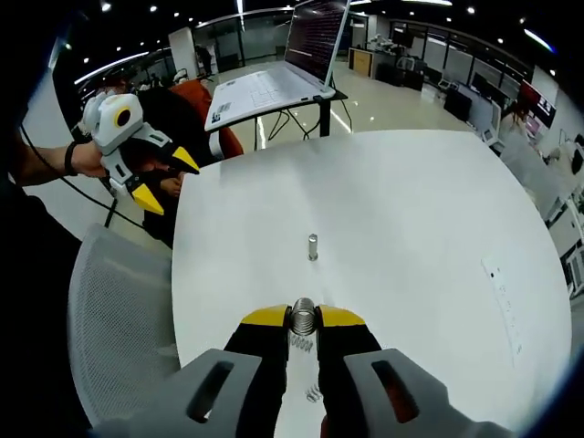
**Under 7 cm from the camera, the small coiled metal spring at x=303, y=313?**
no

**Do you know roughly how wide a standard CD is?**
A standard CD is about 12 centimetres across.

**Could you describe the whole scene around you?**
I'm over a white table in a bright indoor office-like space, holding a small spring, with more small metal pieces on the tabletop. To the left, a person holds a white and grey gripper with yellow tips, near a mesh-backed chair. A laptop sits on a small stand beyond the table, and there are desks and screens in the background.

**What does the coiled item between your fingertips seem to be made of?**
Shiny metal

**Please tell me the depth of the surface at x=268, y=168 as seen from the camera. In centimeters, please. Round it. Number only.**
41

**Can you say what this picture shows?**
It shows my yellow-tipped gripper holding a small metal spring over a white table, with a few other small metal items on the table.

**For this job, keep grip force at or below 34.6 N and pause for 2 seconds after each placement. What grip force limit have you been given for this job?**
My grip force limit for this job is 34.6 N.

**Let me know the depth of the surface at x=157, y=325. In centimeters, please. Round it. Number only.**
22

